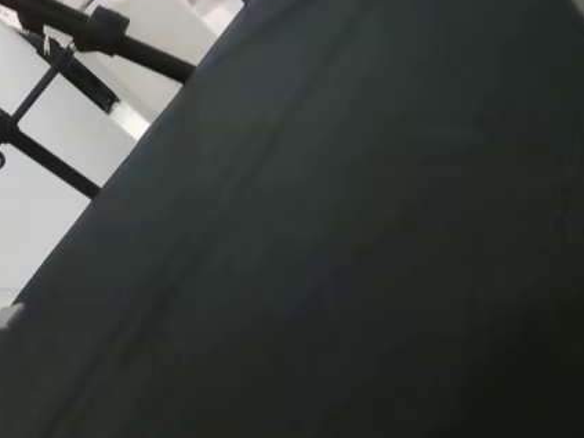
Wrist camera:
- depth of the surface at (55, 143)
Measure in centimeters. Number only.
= 260.0
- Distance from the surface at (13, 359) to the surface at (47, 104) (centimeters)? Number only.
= 225.4
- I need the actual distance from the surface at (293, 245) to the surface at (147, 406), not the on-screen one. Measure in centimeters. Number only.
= 7.8
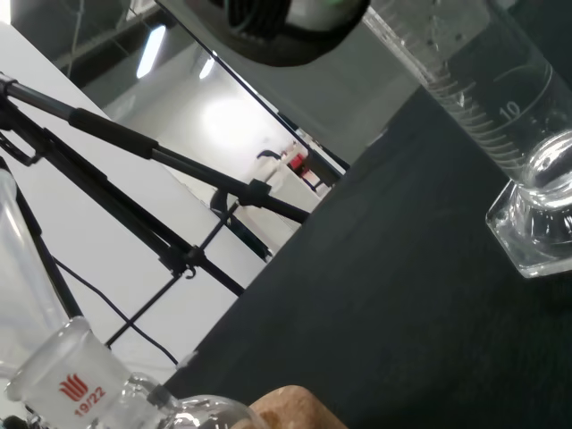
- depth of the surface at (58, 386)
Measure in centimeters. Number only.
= 14.2
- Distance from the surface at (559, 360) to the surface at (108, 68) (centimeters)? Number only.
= 905.1
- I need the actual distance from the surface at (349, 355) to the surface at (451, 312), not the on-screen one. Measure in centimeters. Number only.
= 6.2
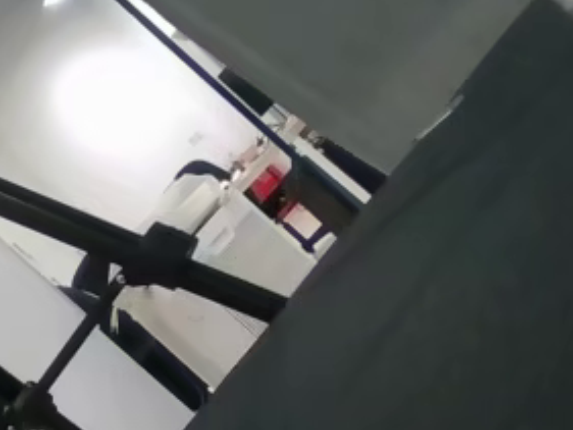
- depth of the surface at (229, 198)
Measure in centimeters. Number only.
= 285.7
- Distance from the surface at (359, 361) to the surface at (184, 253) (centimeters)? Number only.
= 35.1
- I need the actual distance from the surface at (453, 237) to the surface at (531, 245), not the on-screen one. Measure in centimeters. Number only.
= 10.6
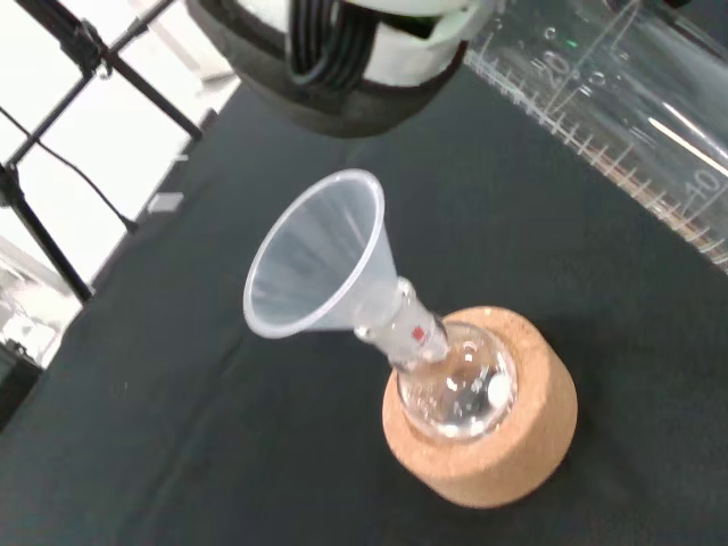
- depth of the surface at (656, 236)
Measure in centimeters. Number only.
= 32.0
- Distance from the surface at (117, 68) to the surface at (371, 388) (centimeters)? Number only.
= 83.7
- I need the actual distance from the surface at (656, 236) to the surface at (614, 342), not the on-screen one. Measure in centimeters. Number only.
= 5.7
